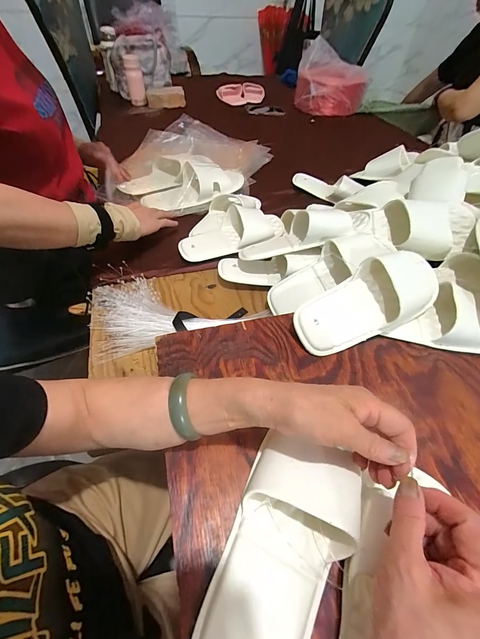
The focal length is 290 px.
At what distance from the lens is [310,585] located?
9.29 inches

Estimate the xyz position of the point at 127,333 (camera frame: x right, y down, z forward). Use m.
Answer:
(-0.170, 0.022, 0.439)

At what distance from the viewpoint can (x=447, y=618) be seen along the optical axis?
15.9 centimetres

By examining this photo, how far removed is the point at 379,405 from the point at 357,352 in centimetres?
17.1

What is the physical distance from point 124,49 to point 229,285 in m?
1.307

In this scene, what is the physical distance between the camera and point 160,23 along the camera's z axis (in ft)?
5.837

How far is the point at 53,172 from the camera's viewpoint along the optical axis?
572 mm

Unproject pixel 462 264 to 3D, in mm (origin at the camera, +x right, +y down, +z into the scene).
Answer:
(383, -95, 498)

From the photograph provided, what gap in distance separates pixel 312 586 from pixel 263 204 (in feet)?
2.347

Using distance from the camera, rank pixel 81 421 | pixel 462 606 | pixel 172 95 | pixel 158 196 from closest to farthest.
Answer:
pixel 462 606 < pixel 81 421 < pixel 158 196 < pixel 172 95

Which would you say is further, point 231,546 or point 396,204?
point 396,204

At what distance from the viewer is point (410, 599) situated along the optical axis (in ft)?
0.553

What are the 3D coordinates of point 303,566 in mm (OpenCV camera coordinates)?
(53, 209, 244)

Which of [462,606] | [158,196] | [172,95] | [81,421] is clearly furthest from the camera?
[172,95]

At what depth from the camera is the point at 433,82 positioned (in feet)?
4.554

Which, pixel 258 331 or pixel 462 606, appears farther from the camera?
pixel 258 331

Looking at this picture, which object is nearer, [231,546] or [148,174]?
[231,546]

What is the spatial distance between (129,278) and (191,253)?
131 millimetres

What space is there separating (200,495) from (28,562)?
0.136 meters

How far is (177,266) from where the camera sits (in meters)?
0.565

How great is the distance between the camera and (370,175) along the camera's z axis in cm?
79.7

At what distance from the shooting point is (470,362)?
1.323 feet

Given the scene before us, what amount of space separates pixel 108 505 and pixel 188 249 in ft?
1.482
